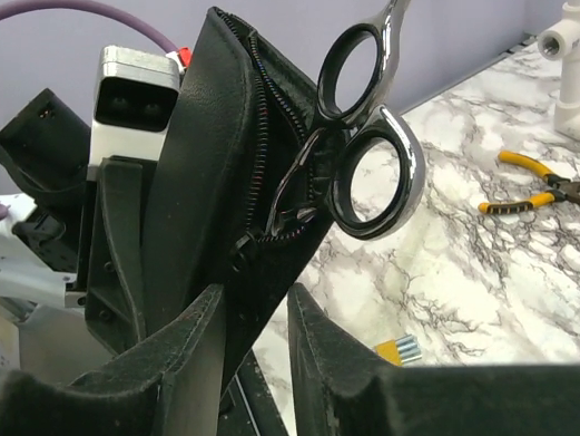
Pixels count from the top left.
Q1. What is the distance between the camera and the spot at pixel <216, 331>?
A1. About 11.7 cm.

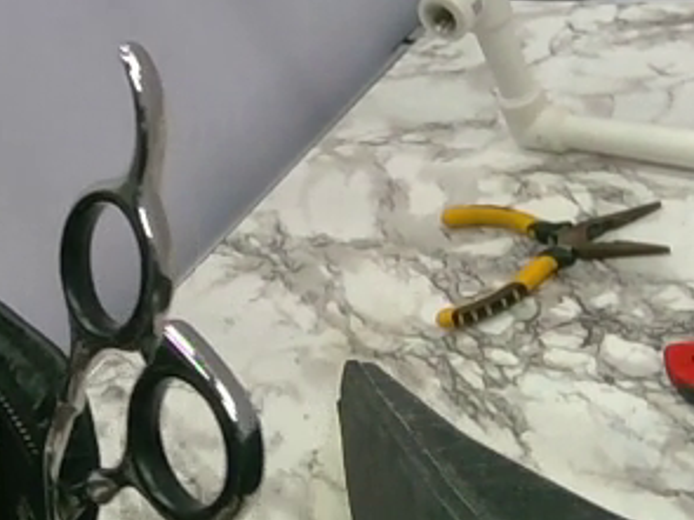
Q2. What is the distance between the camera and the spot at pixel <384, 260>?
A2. About 71.9 cm.

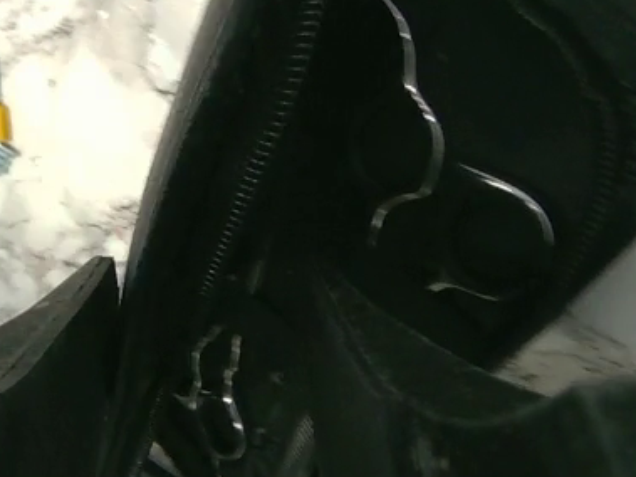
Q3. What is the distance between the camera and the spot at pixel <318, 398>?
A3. About 12.4 cm.

